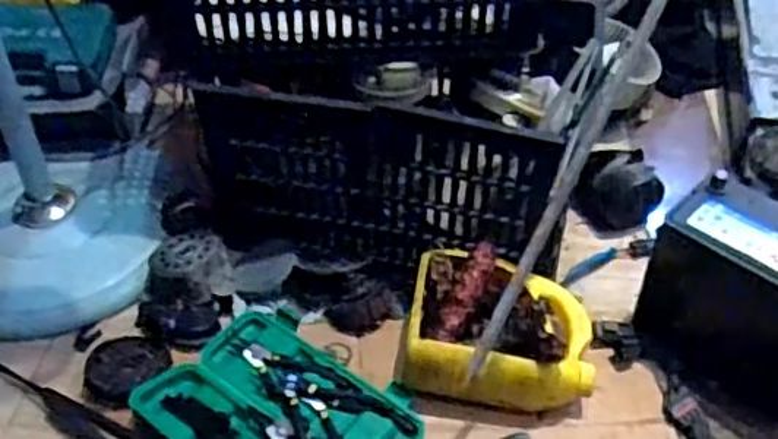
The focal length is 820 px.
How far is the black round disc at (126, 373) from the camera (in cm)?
102.1
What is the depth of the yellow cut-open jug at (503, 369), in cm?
98.9
